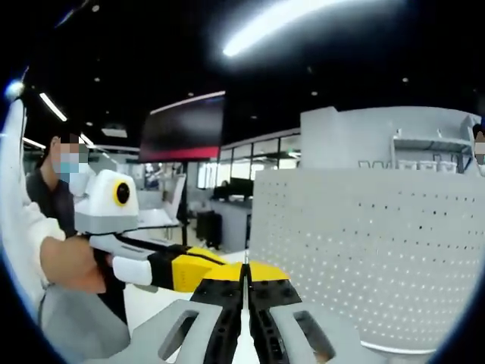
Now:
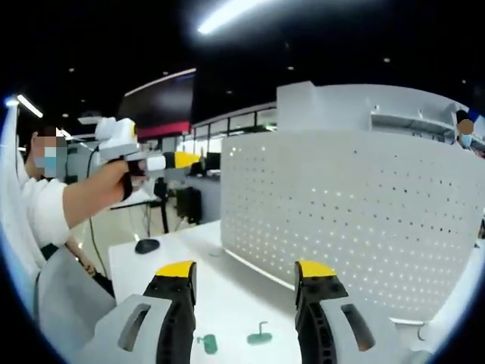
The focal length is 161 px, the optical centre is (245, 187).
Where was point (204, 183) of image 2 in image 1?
[225, 207]
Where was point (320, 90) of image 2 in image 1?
[343, 116]
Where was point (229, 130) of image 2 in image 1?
[252, 155]
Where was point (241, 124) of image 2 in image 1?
[264, 150]
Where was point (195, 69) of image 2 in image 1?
[224, 92]
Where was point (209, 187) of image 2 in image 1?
[230, 212]
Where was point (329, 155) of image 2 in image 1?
[373, 196]
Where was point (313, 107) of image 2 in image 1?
[336, 133]
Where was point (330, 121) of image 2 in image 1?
[353, 148]
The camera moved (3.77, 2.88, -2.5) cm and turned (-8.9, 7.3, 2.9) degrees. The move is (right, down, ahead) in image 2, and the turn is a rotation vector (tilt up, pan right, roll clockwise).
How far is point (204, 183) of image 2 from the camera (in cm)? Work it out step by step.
In image 1: (225, 207)
Lens distortion: small
With the camera's turn undone = (225, 207) rotated by (8.9, -7.3, -2.9) degrees = (204, 184)
Disparity in y = 184 - 183 = 1 px, too small to triangulate
Estimated depth: about 256.0 cm
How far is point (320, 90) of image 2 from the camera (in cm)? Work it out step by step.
In image 1: (343, 116)
Lens distortion: too large to triangulate
Estimated depth: about 227.2 cm
